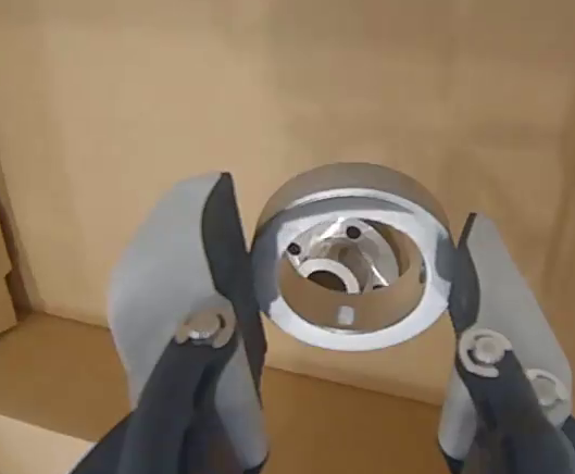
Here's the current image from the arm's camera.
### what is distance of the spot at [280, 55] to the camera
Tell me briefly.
Relative to the camera, the spot at [280, 55] sits at a depth of 20.2cm.

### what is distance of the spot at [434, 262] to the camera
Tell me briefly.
Relative to the camera, the spot at [434, 262] sits at a depth of 12.3cm.

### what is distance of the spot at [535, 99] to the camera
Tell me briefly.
Relative to the camera, the spot at [535, 99] sits at a depth of 17.9cm.

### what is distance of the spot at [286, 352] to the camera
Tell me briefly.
Relative to the camera, the spot at [286, 352] sits at a depth of 26.0cm.

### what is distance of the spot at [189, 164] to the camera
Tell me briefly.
Relative to the camera, the spot at [189, 164] sits at a depth of 23.8cm.

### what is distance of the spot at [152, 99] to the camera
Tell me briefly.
Relative to the camera, the spot at [152, 99] sits at a depth of 23.0cm.

